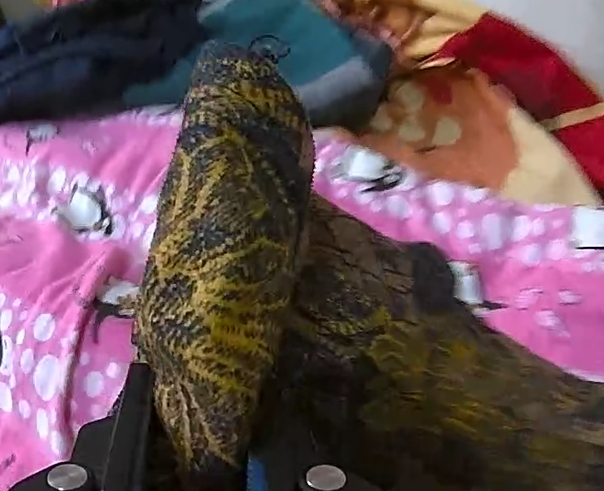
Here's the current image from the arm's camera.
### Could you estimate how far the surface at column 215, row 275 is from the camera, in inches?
Roughly 3.7 in.

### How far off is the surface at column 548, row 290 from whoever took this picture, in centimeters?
Roughly 30.4 cm.

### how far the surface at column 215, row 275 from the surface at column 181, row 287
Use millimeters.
Roughly 9 mm.

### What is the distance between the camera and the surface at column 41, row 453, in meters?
Roughly 0.215 m.

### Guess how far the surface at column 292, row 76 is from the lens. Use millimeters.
Roughly 456 mm.

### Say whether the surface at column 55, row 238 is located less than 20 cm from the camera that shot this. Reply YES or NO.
NO.

